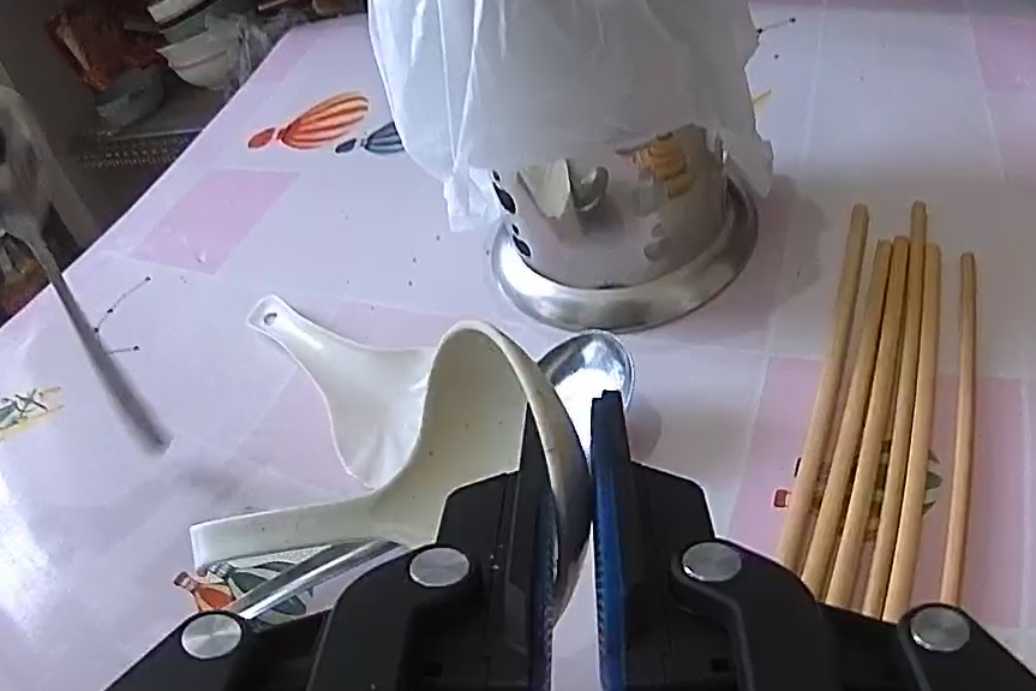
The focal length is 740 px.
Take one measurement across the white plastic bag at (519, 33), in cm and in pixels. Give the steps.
Actual span: about 13.2 cm
Endpoints: (374, 52), (747, 5)
Span in the image = sqrt((747 - 374)^2 + (52 - 5)^2) = 376 px
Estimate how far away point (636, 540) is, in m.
0.08
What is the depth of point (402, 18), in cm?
23.1
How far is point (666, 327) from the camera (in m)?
0.29
